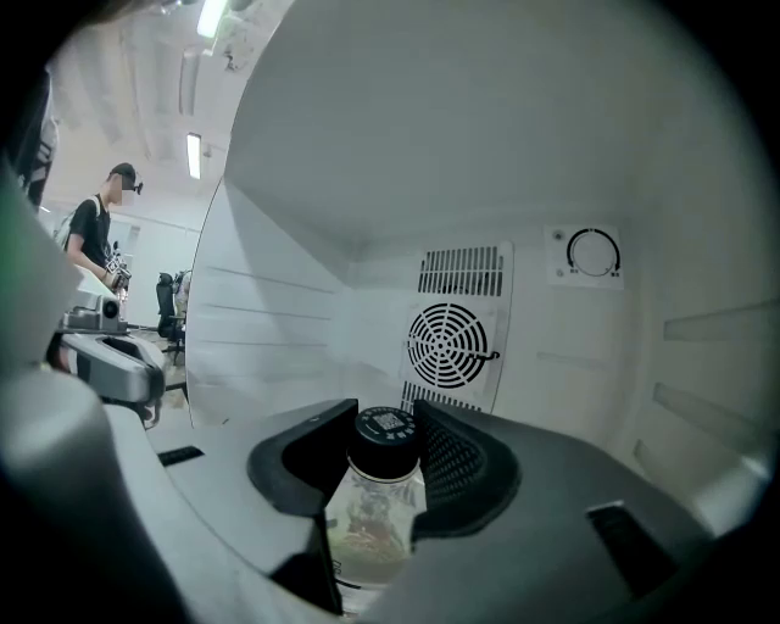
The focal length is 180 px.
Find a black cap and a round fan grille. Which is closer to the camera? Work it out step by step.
Black cap: pixel (383, 445), depth ≈ 7.0 cm
Round fan grille: pixel (445, 336), depth ≈ 17.1 cm
Comparison: 7.0 < 17.1
Answer: black cap
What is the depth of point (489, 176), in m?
0.11
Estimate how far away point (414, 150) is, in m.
0.10
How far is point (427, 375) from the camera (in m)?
0.18
